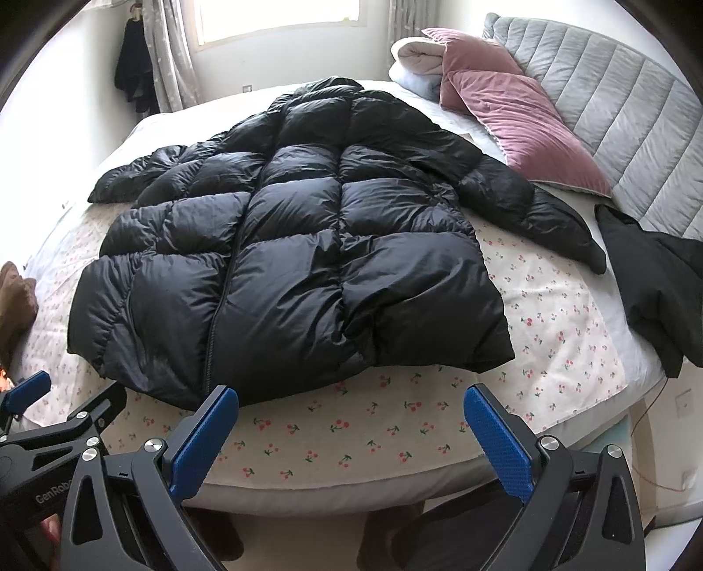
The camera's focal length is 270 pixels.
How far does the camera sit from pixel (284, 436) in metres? It's 0.235 m away.
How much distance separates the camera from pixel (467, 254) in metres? It's roughly 0.227 m from the lens.
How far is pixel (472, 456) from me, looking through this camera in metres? About 0.221 m.
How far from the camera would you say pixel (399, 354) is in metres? Somewhere near 0.211 m.
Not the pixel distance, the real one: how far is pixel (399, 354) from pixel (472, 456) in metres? Somewhere around 0.140 m.
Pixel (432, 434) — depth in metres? 0.238 m or so.
